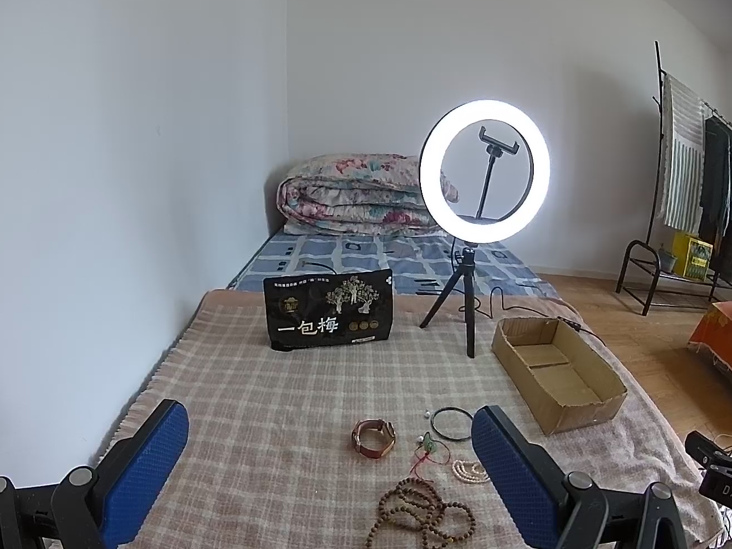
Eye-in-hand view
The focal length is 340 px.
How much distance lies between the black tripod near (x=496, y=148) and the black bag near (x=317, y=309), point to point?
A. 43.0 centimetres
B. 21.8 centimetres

A

